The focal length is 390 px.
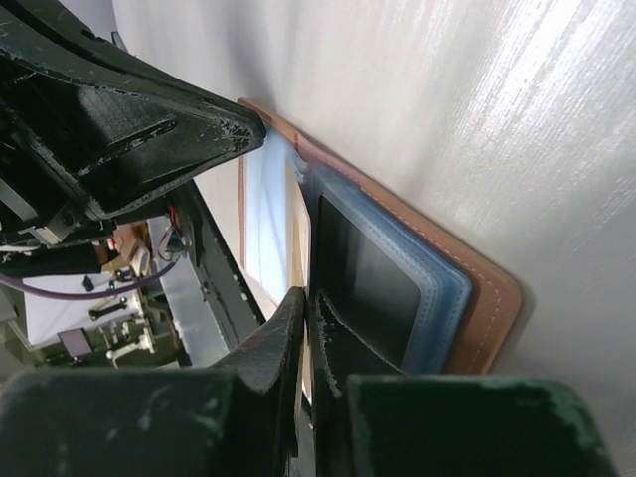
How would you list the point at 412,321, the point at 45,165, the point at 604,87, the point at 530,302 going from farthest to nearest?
the point at 45,165 > the point at 412,321 > the point at 530,302 > the point at 604,87

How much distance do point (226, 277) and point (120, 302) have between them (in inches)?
110.01

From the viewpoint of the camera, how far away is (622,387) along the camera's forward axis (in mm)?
71

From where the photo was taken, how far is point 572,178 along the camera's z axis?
0.069 meters

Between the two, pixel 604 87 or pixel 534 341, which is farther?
pixel 534 341

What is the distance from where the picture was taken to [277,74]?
157mm

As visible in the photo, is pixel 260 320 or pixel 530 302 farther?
pixel 260 320

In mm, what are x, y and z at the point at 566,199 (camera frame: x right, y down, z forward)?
(46, -8, 71)

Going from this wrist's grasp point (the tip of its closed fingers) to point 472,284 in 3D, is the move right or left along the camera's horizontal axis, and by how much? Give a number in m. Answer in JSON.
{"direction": "right", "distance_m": 0.041}

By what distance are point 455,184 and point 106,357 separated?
3.627 metres

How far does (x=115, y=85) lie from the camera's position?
5.79 inches

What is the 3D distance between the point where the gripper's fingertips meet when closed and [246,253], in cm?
9.2

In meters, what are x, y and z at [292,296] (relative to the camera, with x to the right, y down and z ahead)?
(-0.008, 0.018, 0.128)

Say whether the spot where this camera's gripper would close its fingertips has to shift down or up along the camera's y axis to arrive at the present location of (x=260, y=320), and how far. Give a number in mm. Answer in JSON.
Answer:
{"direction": "down", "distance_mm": 36}

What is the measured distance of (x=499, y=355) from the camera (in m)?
0.095

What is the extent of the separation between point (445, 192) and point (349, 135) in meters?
0.042

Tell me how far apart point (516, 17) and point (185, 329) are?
71.3 cm

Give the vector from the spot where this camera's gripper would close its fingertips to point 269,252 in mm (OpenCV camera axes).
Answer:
(-20, -15, 47)

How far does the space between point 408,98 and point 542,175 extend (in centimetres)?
4.0

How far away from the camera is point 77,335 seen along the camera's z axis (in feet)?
10.062

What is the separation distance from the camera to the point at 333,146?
0.135 meters

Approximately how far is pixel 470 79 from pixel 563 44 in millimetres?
19

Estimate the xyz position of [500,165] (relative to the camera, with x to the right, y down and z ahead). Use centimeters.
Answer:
(3.8, -1.6, 8.1)

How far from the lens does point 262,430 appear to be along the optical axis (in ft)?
0.147

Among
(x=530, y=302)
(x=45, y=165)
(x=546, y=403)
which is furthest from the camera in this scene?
(x=45, y=165)

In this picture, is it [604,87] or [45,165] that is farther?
[45,165]

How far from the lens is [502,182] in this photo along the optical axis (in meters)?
0.082
